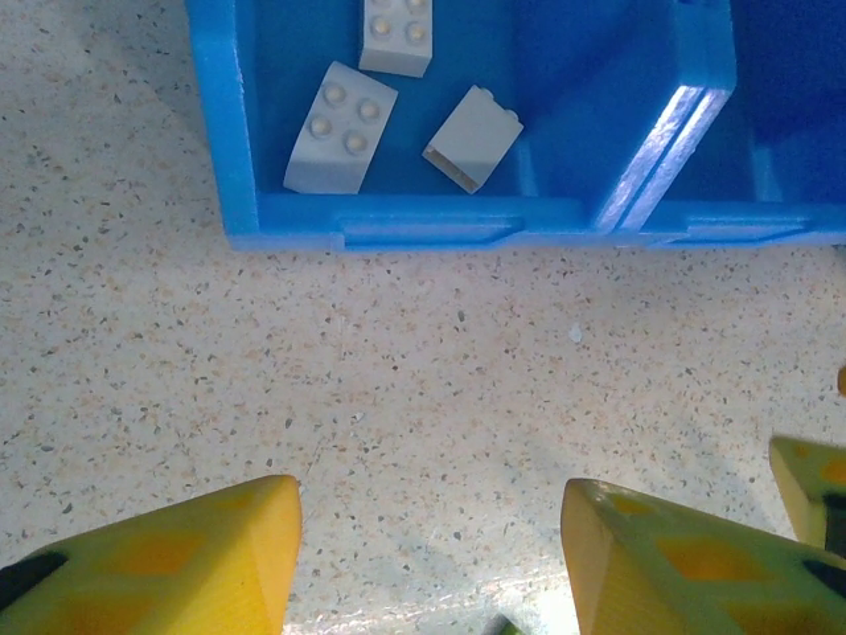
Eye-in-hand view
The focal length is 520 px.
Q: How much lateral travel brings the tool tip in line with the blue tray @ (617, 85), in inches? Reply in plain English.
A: The left/right gap between the gripper fingers and the blue tray @ (617, 85) measures 2.7 in right.
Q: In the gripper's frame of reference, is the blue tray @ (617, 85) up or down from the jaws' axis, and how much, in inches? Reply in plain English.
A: The TCP, moving up or down in the end effector's frame to center on the blue tray @ (617, 85), needs to go 2.5 in up.
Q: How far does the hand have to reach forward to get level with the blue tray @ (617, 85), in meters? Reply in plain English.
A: Projected onto the approach axis, the distance from the fingertips to the blue tray @ (617, 85) comes to 0.144 m.
